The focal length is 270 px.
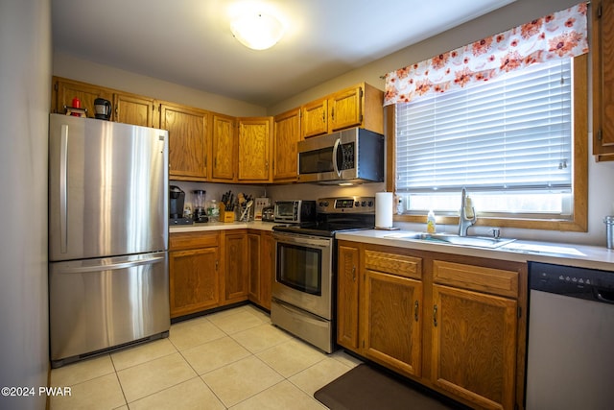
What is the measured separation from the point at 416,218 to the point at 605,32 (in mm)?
1440

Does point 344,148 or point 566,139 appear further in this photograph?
point 344,148

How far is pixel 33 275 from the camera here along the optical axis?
106cm

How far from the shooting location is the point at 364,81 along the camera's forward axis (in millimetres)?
2699

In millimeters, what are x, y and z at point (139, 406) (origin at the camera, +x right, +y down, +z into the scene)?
(-936, 1126, 1534)

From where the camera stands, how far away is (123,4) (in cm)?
188

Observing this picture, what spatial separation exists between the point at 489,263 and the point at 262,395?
148 cm

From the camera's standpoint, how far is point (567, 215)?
1.66m

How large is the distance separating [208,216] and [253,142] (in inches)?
41.5

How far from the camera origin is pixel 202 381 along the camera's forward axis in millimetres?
1762

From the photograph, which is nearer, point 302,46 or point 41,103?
point 41,103

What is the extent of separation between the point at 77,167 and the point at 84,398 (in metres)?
1.46

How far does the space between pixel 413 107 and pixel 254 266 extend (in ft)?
7.22

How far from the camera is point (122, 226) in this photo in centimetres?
210

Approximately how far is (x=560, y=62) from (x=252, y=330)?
2.97m

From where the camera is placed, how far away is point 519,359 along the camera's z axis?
1297 mm

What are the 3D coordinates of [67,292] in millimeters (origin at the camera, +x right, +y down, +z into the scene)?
(-1668, 608, 1912)

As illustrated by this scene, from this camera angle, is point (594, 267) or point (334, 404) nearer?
point (594, 267)

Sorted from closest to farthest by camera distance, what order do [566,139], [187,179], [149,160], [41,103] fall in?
1. [41,103]
2. [566,139]
3. [149,160]
4. [187,179]

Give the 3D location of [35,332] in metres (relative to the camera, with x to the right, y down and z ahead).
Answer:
(-1.07, 0.50, 1.08)

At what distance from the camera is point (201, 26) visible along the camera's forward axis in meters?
2.11

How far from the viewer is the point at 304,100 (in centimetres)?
335

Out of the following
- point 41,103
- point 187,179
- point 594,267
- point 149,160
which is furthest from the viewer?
point 187,179
